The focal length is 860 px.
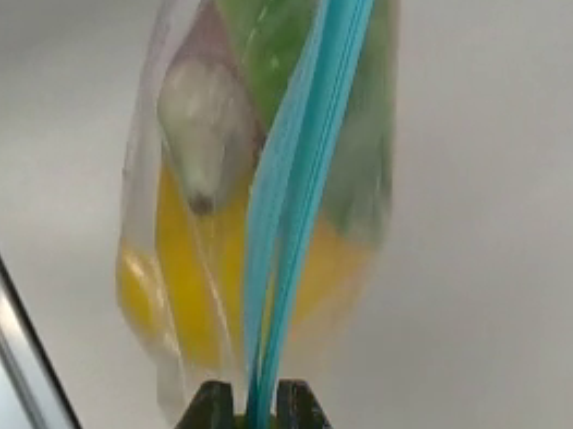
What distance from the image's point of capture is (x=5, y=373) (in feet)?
1.55

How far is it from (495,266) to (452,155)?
7.6cm

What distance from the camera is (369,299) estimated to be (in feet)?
1.60

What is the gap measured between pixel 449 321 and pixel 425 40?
19.1 centimetres

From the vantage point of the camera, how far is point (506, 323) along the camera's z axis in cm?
48.2

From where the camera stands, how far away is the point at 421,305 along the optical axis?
48.7 centimetres

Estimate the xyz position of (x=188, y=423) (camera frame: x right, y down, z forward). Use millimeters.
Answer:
(-13, 29, 116)

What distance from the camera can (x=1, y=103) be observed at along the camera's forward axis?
54.8 centimetres

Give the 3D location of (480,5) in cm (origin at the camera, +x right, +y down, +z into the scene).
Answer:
(12.8, -13.7, 57.4)

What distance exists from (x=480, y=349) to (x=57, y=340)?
0.24m

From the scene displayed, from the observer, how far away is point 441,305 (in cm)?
48.7

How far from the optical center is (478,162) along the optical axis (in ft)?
1.72

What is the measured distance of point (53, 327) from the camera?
1.585 feet

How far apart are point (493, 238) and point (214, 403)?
40.2 centimetres

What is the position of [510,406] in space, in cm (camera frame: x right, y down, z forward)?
(12.3, 10.5, 46.2)

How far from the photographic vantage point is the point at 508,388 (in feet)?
1.53
